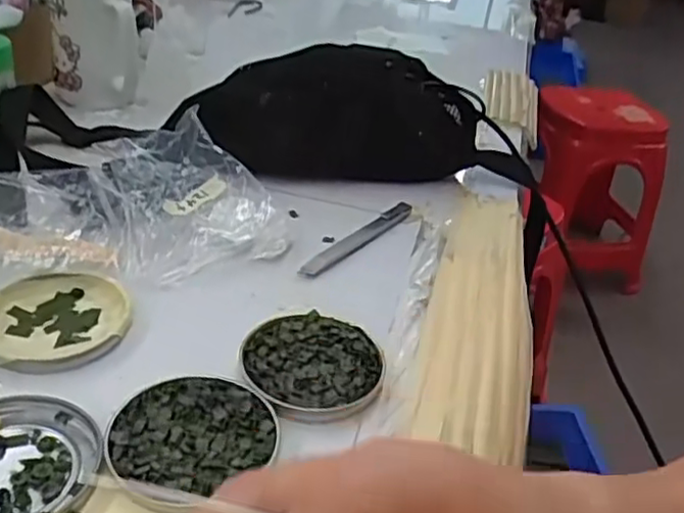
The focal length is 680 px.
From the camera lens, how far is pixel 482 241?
525 mm

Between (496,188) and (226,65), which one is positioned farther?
(226,65)

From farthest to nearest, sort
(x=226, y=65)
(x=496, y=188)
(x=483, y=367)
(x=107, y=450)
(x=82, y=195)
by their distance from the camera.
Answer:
(x=226, y=65) → (x=496, y=188) → (x=82, y=195) → (x=483, y=367) → (x=107, y=450)

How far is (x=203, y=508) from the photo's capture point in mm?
150

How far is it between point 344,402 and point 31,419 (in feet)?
0.505

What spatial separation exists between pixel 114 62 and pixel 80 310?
310mm

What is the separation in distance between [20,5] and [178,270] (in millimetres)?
365

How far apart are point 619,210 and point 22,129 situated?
2113 mm

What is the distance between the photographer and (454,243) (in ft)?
1.676

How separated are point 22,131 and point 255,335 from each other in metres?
0.306

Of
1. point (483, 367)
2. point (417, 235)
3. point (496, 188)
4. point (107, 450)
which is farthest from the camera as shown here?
point (496, 188)

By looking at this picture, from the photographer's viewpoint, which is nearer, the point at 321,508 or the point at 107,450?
the point at 321,508

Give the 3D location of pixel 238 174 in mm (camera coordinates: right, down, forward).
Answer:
(-75, -59, 492)

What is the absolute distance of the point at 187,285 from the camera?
1.422 feet

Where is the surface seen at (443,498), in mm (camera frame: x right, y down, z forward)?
(24, 57, 162)

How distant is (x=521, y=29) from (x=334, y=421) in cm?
99.6

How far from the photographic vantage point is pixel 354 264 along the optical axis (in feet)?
1.549

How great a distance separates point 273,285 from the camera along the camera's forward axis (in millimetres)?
446

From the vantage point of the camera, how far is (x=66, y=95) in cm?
65.6

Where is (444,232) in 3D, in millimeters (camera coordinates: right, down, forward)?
(78, -18, 520)

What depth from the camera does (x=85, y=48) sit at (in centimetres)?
62.4

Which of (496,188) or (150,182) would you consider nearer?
(150,182)

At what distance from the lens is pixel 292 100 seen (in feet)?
1.955
